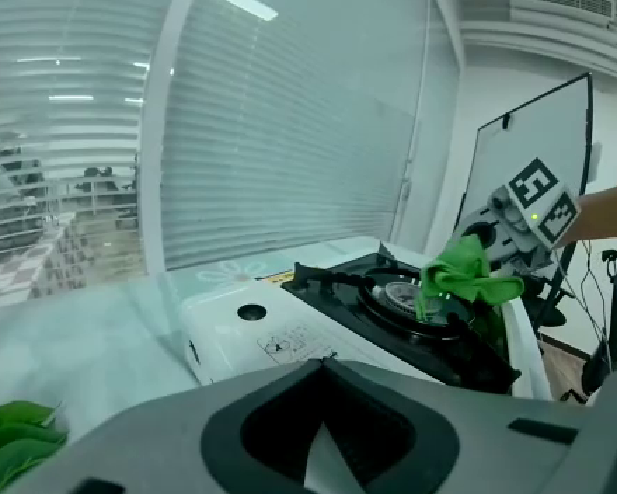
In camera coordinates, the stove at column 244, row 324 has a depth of 144 millimeters.
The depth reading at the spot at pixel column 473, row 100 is 1527 millimeters.
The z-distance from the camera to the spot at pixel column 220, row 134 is 378 millimeters.
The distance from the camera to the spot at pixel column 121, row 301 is 247 millimeters.
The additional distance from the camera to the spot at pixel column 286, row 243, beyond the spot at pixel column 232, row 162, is 197 millimeters.
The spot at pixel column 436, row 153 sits 1398 millimeters from the camera.
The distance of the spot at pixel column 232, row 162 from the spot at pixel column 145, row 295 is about 303 millimeters.
